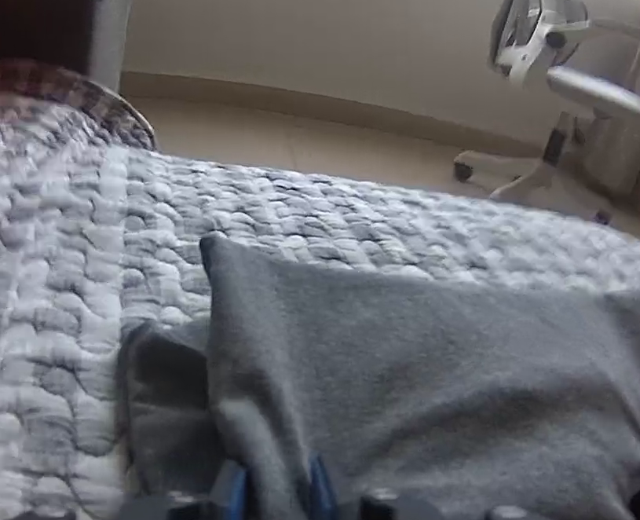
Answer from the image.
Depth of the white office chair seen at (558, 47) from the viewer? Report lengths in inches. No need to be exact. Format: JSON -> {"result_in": 54}
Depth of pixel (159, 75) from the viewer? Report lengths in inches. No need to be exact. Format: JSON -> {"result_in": 81}
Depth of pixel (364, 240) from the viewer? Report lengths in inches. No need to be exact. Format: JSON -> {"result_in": 14}
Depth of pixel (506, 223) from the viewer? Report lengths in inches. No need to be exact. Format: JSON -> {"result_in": 18}
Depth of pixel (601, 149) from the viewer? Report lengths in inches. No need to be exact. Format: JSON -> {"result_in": 88}
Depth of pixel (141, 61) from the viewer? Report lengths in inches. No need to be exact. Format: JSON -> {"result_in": 80}
